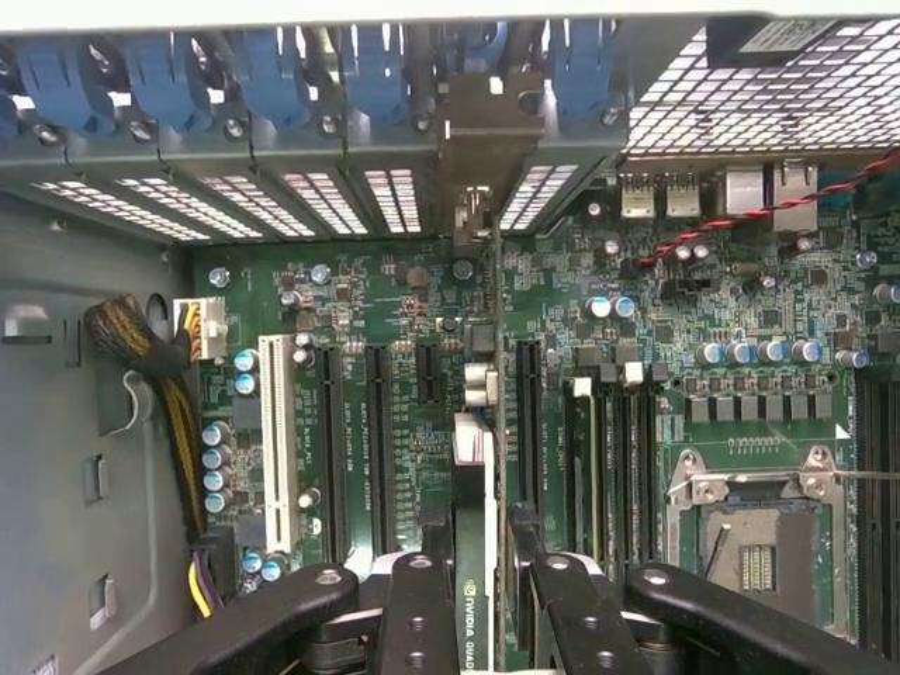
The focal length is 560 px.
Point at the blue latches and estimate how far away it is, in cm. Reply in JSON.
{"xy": [267, 71], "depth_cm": 10.4}
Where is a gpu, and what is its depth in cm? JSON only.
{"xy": [476, 471], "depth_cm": 13.7}
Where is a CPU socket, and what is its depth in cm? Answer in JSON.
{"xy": [753, 540], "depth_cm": 23.1}
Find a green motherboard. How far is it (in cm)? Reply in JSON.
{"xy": [380, 304], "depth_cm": 22.9}
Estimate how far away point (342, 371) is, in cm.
22.9
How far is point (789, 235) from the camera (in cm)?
21.1
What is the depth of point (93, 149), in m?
0.12
